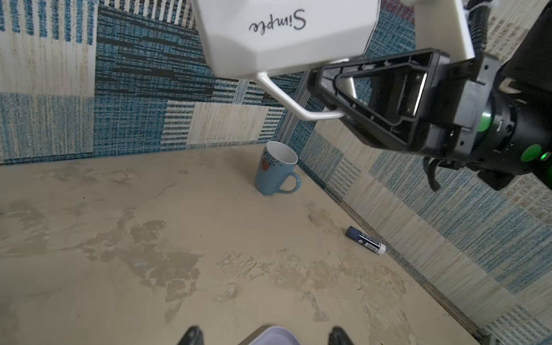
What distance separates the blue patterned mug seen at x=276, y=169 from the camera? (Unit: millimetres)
610 millimetres
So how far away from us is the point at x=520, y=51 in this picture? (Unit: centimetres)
22.3 centimetres
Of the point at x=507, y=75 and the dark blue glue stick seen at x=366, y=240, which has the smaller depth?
the point at x=507, y=75
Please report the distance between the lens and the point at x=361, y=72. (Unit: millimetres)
201 millimetres
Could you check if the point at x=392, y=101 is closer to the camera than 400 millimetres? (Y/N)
Y
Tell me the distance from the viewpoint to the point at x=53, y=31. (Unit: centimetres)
40.6 centimetres
